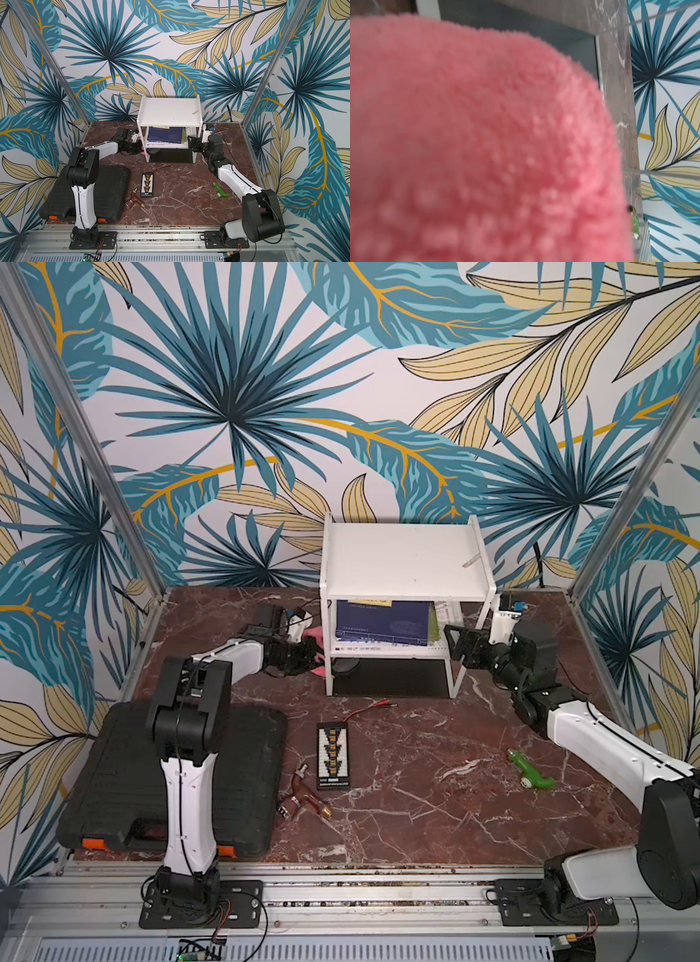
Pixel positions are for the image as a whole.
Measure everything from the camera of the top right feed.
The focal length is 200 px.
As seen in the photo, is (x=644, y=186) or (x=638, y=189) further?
(x=644, y=186)

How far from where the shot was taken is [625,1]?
56.8cm

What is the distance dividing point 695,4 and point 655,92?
0.767 ft

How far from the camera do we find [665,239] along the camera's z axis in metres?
0.769

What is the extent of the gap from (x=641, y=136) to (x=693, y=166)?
0.154m

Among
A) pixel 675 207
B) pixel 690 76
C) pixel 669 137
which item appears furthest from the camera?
pixel 675 207

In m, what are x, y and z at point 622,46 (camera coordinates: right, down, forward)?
(0.241, -0.201, 0.520)

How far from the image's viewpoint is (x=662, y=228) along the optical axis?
764 millimetres

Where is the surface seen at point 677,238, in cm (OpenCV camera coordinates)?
(50.4, 33.5, 74.7)

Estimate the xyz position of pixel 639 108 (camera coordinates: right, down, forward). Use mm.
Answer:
(376, -71, 707)

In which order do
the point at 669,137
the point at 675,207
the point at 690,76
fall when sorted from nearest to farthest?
the point at 690,76 < the point at 669,137 < the point at 675,207

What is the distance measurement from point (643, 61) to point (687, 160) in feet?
1.034

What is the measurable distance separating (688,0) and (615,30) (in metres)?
0.284

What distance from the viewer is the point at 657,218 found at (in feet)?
2.509

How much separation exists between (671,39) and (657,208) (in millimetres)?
520

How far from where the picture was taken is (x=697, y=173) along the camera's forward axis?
0.663 metres

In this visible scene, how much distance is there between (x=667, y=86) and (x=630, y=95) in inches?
6.05

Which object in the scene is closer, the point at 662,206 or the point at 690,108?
the point at 690,108

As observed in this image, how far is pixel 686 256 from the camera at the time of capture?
74.3 centimetres

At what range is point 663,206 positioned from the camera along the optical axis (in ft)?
2.442

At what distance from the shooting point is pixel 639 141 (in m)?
0.732

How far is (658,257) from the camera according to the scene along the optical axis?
797mm

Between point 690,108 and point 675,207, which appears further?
point 675,207
